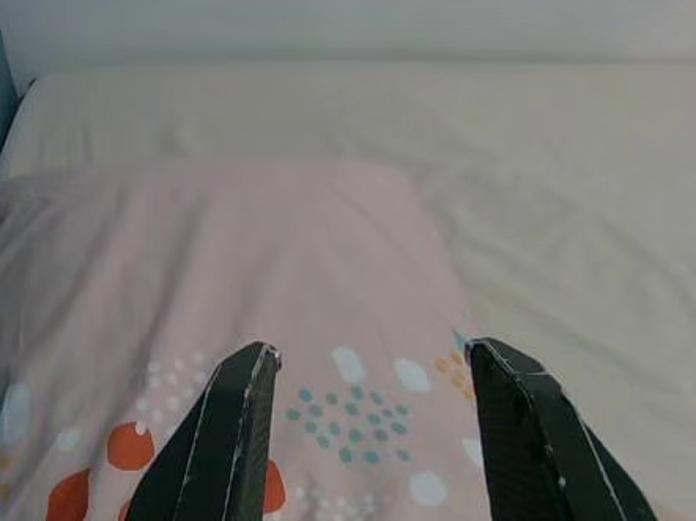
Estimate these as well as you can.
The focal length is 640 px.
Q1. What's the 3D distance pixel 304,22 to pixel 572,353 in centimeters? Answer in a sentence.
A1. The vector from pixel 304,22 to pixel 572,353 has a length of 54.9 centimetres.

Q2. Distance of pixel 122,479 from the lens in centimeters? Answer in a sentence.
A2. As far as I can tell, pixel 122,479 is 27.3 centimetres from the camera.

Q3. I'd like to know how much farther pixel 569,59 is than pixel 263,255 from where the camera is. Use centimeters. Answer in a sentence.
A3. With pixel 263,255 set to zero depth, pixel 569,59 sits at 58.2 centimetres.

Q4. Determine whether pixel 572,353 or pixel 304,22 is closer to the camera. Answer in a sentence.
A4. Of pixel 572,353 and pixel 304,22, the shallower in depth is pixel 572,353.

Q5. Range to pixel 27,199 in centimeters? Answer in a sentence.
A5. The distance between the lens and pixel 27,199 is 46.5 centimetres.

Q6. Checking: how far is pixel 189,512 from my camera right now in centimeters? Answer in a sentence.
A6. From the viewpoint of this photo, pixel 189,512 is 7.2 centimetres away.

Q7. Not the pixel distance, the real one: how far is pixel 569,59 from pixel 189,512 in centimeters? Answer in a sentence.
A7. A string stretched from pixel 569,59 to pixel 189,512 would measure 104.4 centimetres.

